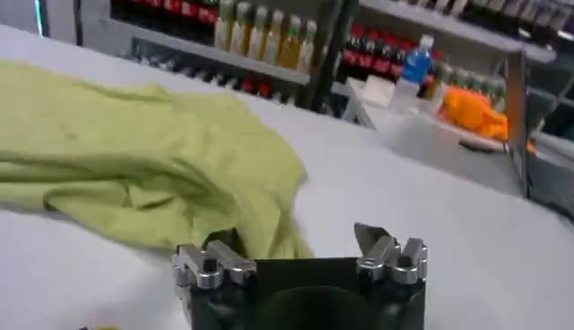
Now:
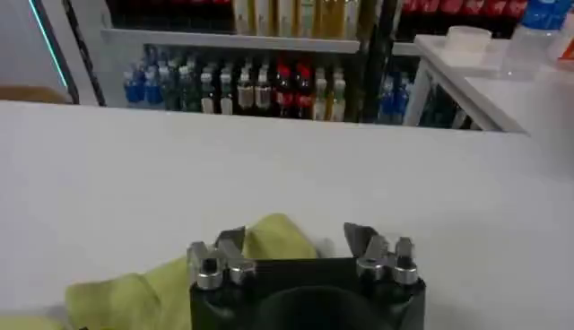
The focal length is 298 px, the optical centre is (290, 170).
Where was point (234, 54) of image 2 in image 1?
[209, 65]
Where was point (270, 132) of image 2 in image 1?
[211, 91]
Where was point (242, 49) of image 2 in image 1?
[216, 61]
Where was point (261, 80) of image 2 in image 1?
[228, 88]
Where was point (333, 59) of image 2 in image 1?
[289, 86]
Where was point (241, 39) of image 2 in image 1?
[216, 52]
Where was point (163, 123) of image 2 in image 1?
[141, 71]
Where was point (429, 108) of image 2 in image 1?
hidden
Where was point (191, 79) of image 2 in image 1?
hidden
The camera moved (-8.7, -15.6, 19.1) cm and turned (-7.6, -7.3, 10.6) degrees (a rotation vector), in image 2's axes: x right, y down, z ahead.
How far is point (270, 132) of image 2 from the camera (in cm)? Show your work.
In image 1: (211, 91)
Lens distortion: small
Without the rotation = (211, 91) rotated by (7.6, 7.3, -10.6) degrees = (231, 63)
Shift in y = 63 − 132 = -69 px
Pixels from centre = 63 − 170 = -107 px
Depth = (focal length × move down − pixels from centre × move ahead) / shift = (298 × (-15.6) − (-107) × 19.1) / (-69) = (-4648.8 − (-2043.7)) / (-69) = -2605.1 / (-69) = 37.8 cm
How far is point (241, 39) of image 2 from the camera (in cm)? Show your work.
In image 1: (216, 52)
Lens distortion: small
Without the rotation = (216, 52) rotated by (7.6, 7.3, -10.6) degrees = (227, 21)
Shift in y = 21 − 39 = -18 px
Pixels from centre = 21 − 170 = -149 px
Depth = (focal length × move down − pixels from centre × move ahead) / shift = (298 × (-15.6) − (-149) × 19.1) / (-18) = (-4648.8 − (-2845.9)) / (-18) = -1802.9 / (-18) = 100.2 cm
